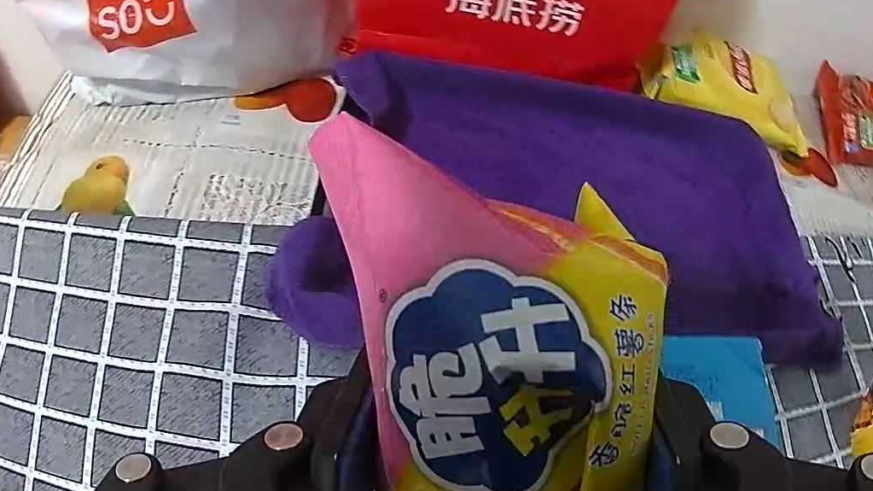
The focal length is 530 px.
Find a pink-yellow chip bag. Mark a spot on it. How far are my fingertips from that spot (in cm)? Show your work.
Where the fingertips would meet: pixel (502, 339), depth ≈ 13.1 cm
Pink-yellow chip bag: pixel (511, 327), depth ≈ 7.3 cm
Ahead = object depth - fingertip depth = 7.3 - 13.1 = -5.8 cm
Right of the fingertips ≈ 0.1 cm
Down from the fingertips ≈ -1.7 cm
Total distance = √(ahead² + right² + down²) = √((-5.8)² + 0.1² + (-1.7)²) = 6.0 cm
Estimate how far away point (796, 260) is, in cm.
33.1
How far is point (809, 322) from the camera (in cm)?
30.3
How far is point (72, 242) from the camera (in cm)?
24.7
